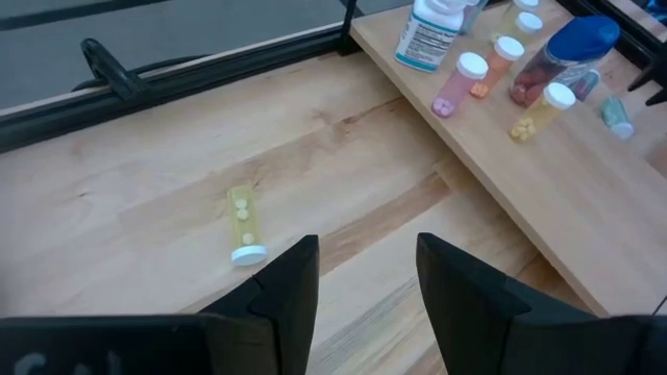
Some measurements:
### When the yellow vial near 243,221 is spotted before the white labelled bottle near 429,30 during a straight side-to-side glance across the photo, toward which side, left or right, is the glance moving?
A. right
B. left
A

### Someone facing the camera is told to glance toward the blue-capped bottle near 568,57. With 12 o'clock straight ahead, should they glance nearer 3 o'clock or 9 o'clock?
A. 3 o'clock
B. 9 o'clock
B

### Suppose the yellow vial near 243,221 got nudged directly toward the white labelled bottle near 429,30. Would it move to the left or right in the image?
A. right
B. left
A

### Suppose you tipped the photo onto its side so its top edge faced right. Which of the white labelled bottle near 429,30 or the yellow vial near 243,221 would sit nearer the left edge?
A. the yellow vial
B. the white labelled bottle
A

